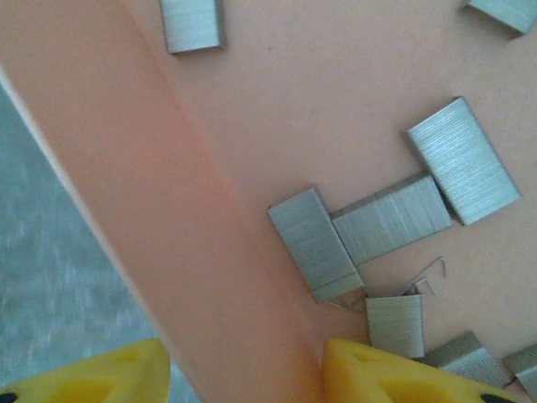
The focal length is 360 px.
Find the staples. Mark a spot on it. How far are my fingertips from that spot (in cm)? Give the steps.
Where the fingertips would meet: at (246, 355), depth ~ 9.3 cm
Staples: at (390, 218), depth ~ 8.1 cm
Ahead = object depth - fingertip depth = 8.1 - 9.3 = -1.2 cm
Right of the fingertips ~ 3.2 cm
Down from the fingertips ~ -3.5 cm
Distance = sqrt(ahead**2 + right**2 + down**2) = sqrt((-1.2)**2 + 3.2**2 + (-3.5)**2) = 4.9 cm
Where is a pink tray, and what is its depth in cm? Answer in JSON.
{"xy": [316, 83], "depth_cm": 8.1}
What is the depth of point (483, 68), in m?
0.077
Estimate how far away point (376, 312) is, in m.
0.087
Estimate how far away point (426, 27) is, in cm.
7.5
